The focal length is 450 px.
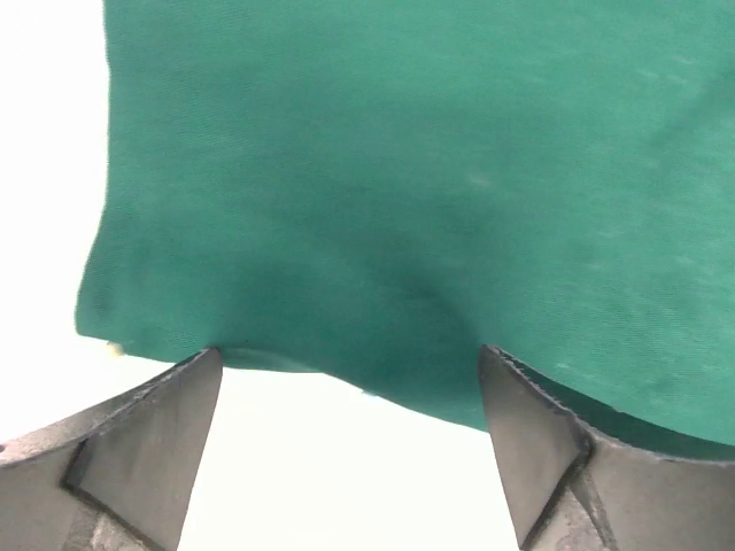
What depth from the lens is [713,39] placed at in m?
0.124

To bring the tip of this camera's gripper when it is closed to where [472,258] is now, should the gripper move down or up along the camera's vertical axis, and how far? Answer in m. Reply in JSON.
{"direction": "up", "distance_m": 0.031}

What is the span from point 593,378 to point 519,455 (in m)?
0.068

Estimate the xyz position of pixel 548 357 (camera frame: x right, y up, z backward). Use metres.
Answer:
(0.062, -0.028, -0.160)

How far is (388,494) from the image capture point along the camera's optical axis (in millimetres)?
200

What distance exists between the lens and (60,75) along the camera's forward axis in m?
0.142

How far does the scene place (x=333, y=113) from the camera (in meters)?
0.138

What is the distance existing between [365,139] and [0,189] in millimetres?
133

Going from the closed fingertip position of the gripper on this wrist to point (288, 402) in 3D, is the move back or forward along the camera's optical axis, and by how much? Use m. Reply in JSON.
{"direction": "forward", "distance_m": 0.037}

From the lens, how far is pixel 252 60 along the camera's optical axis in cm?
13.2

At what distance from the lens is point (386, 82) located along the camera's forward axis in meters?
0.134

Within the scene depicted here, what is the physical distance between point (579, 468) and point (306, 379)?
0.393 ft

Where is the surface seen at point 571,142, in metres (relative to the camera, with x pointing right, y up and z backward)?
(0.061, 0.042, -0.138)

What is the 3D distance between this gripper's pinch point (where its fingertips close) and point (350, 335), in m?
0.017

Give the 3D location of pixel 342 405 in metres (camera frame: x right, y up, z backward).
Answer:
(-0.013, -0.052, -0.184)

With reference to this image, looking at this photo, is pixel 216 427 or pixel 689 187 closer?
pixel 689 187

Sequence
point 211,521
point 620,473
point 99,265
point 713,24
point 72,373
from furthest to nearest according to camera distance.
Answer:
point 211,521 > point 72,373 > point 99,265 > point 713,24 > point 620,473

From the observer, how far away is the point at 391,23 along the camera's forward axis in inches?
5.02

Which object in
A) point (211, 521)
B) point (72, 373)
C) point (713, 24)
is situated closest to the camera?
point (713, 24)

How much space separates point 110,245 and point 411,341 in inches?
4.49

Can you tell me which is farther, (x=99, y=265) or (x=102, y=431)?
(x=99, y=265)

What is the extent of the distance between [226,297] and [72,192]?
0.066 meters

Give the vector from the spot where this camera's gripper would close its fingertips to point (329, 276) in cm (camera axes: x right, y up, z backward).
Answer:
(-0.8, 2.6, -1.0)

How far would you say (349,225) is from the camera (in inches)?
5.95

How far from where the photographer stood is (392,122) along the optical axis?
13.8 centimetres

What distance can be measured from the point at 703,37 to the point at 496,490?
0.180 m
